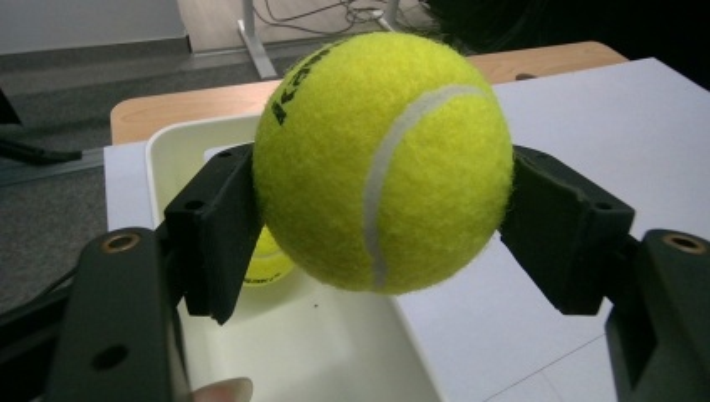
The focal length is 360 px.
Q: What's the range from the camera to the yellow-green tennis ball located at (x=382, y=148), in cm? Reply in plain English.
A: Measured from the camera, the yellow-green tennis ball located at (x=382, y=148) is 8cm away.
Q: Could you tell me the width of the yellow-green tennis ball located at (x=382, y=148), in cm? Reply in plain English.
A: Side to side, the width of the yellow-green tennis ball located at (x=382, y=148) is about 6cm.
